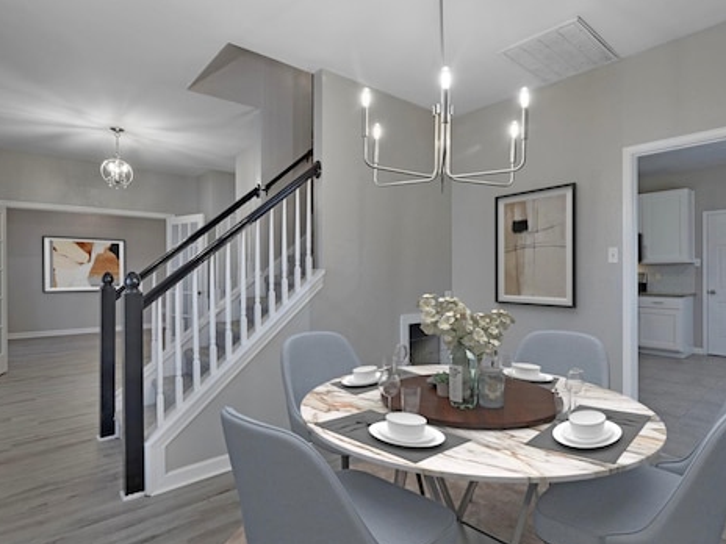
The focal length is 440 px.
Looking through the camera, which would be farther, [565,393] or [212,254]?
[212,254]

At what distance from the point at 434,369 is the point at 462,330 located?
72cm

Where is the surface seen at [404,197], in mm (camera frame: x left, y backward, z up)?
(-384, -3861, 649)

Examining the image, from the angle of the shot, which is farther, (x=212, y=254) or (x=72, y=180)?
(x=72, y=180)

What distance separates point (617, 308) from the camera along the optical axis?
2.95m

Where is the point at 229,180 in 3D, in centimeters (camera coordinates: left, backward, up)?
(206, -734, 145)

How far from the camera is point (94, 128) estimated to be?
529 cm

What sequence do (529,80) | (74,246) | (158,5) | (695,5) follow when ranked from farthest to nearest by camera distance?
(74,246) → (529,80) → (158,5) → (695,5)

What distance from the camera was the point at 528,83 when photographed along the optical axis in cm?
336

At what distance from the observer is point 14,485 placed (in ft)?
8.96

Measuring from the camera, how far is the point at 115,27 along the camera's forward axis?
9.96 ft

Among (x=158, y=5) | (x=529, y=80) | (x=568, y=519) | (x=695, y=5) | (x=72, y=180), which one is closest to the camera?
(x=568, y=519)

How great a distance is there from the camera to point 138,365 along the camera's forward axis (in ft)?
8.04

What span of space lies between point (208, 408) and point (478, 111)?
324 cm

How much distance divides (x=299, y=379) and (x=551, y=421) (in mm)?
1246

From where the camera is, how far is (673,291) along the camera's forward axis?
19.4 feet

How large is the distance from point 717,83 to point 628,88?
1.79 feet

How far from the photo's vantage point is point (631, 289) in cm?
288

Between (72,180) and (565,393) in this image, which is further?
(72,180)

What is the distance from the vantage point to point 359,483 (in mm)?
1605

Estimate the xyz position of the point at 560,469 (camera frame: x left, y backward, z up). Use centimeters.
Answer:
(-54, -114, -54)

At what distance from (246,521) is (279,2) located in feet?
8.47

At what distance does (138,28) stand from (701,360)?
269 inches
